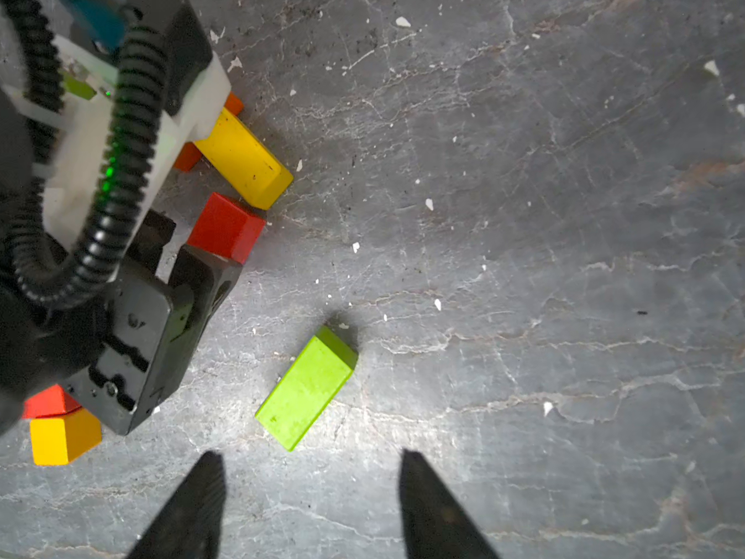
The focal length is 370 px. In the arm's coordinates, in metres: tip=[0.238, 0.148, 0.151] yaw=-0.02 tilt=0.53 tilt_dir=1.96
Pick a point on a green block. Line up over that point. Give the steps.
Green block: at (311, 382)
Where the gripper would land: (372, 348)
Error right in the picture ≈ -0.032 m
Error up in the picture ≈ -0.015 m
Picture right, in the arm's axes = (cos(yaw), sin(yaw)) = (cos(-0.02), sin(-0.02)) = (1.000, -0.020)
Picture up, in the arm's axes = (-sin(yaw), cos(yaw)) = (0.020, 1.000)
Move = error right * picture right + error up * picture up = -0.032 * (1.000, -0.020) + (-0.015) * (0.020, 1.000) = (-0.032, -0.014) m
Goal = tip + move = (0.238, 0.148) + (-0.032, -0.014) = (0.206, 0.134) m
Distance to move = sqrt((-0.032)^2 + (-0.014)^2) = 0.035 m
Lined up before moving (within 0.02 m)? 0.035 >= 0.02, so no
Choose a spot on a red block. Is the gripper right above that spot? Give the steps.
Red block: at (227, 230)
Where the gripper would land: (372, 348)
Error right in the picture ≈ -0.084 m
Error up in the picture ≈ 0.066 m
Picture right, in the arm's axes = (cos(yaw), sin(yaw)) = (cos(-0.02), sin(-0.02)) = (1.000, -0.020)
Picture up, in the arm's axes = (-sin(yaw), cos(yaw)) = (0.020, 1.000)
Move = error right * picture right + error up * picture up = -0.084 * (1.000, -0.020) + 0.066 * (0.020, 1.000) = (-0.083, 0.068) m
Goal = tip + move = (0.238, 0.148) + (-0.083, 0.068) = (0.155, 0.216) m
Distance to move = sqrt((-0.083)^2 + 0.068^2) = 0.107 m
Lined up (within 0.02 m)? 0.107 >= 0.02, so no
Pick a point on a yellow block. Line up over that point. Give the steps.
Yellow block: at (234, 152)
Where the gripper would land: (372, 348)
Error right in the picture ≈ -0.080 m
Error up in the picture ≈ 0.110 m
Picture right, in the arm's axes = (cos(yaw), sin(yaw)) = (cos(-0.02), sin(-0.02)) = (1.000, -0.020)
Picture up, in the arm's axes = (-sin(yaw), cos(yaw)) = (0.020, 1.000)
Move = error right * picture right + error up * picture up = -0.080 * (1.000, -0.020) + 0.110 * (0.020, 1.000) = (-0.078, 0.112) m
Goal = tip + move = (0.238, 0.148) + (-0.078, 0.112) = (0.160, 0.260) m
Distance to move = sqrt((-0.078)^2 + 0.112^2) = 0.136 m
Lined up before moving (within 0.02 m)? 0.136 >= 0.02, so no
